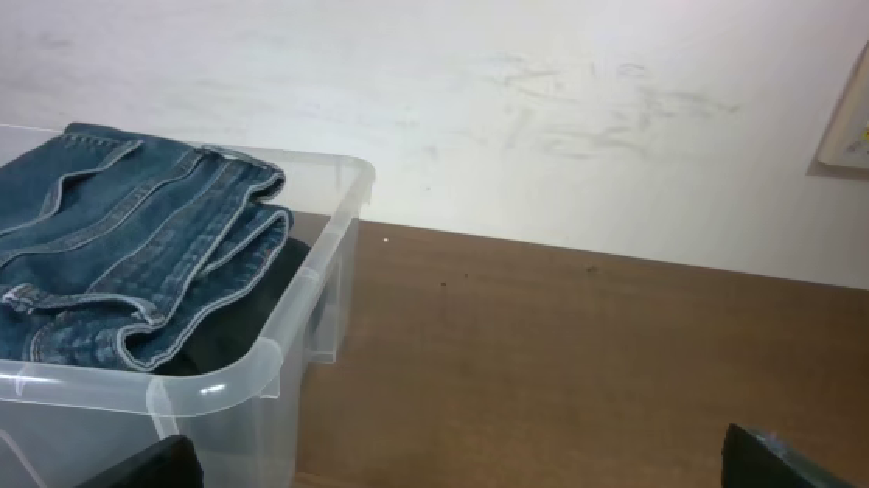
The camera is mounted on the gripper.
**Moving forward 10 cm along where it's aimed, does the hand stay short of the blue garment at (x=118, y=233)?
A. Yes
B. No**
A.

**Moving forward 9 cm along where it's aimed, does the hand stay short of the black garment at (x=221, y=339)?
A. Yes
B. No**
A.

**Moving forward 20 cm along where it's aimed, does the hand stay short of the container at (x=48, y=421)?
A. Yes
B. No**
B.

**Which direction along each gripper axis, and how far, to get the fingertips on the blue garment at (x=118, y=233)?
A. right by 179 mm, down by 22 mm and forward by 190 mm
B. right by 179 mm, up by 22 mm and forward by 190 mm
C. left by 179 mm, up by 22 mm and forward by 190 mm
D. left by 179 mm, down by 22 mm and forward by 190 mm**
D.

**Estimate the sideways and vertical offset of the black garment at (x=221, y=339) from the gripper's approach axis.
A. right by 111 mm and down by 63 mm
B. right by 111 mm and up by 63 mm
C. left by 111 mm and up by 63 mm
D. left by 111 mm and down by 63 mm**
D.

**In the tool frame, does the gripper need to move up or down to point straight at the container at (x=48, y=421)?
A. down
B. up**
A.

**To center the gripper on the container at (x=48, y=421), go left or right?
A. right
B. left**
B.

